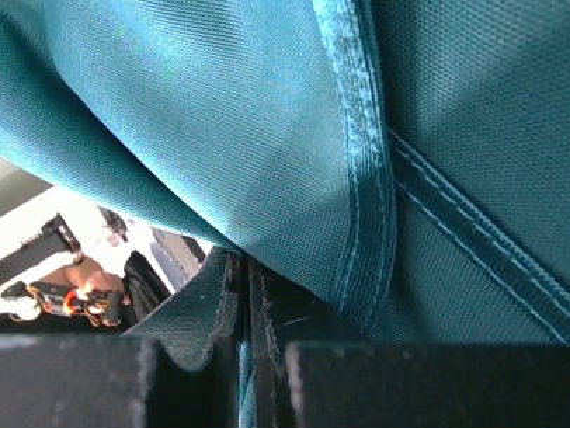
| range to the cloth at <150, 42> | 0.105 metres |
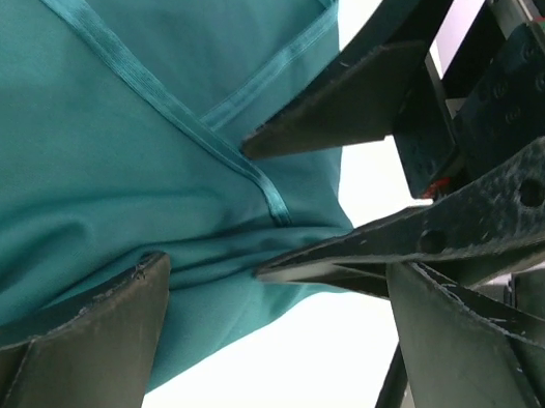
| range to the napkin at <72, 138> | 0.135 metres |
